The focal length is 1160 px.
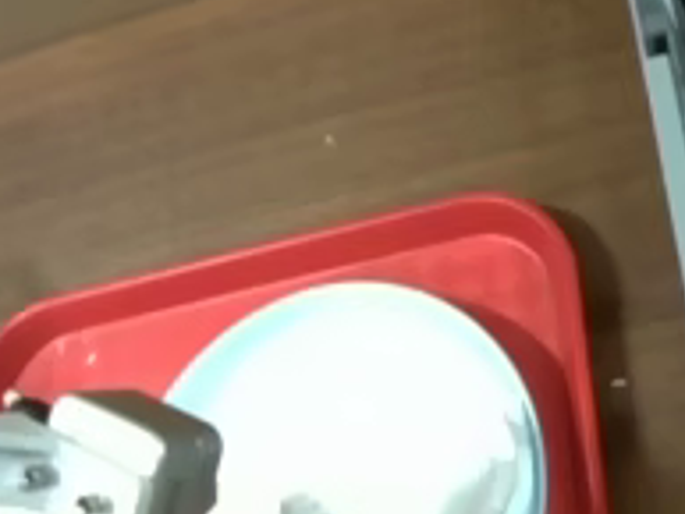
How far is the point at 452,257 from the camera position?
499 millimetres

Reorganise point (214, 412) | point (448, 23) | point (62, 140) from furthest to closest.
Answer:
point (62, 140) → point (448, 23) → point (214, 412)

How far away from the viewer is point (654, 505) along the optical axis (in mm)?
419

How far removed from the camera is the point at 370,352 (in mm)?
490

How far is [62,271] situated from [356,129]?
16.2cm

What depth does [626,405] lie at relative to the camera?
17.29 inches

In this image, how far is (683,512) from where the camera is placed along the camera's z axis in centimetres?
41.3

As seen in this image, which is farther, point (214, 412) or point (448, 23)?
point (448, 23)

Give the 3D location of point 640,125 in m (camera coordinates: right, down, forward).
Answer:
(0.127, -0.057, 0.484)

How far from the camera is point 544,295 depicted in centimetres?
47.0

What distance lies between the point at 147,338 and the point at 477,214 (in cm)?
16.7

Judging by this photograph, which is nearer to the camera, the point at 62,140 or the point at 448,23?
the point at 448,23

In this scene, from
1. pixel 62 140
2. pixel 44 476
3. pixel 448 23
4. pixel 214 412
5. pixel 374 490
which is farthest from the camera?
pixel 62 140

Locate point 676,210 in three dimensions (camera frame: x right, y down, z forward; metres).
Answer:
(0.103, -0.015, 0.349)

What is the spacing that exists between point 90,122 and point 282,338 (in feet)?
0.64

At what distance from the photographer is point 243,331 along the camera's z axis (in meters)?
0.51

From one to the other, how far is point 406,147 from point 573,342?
141mm

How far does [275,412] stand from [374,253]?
0.08m

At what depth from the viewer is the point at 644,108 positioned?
0.49 meters

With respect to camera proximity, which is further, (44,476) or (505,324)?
(505,324)

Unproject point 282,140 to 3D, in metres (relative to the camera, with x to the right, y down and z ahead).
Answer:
(-0.026, -0.056, 0.575)

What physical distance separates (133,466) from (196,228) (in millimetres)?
273

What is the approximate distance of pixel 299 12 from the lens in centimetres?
60.2
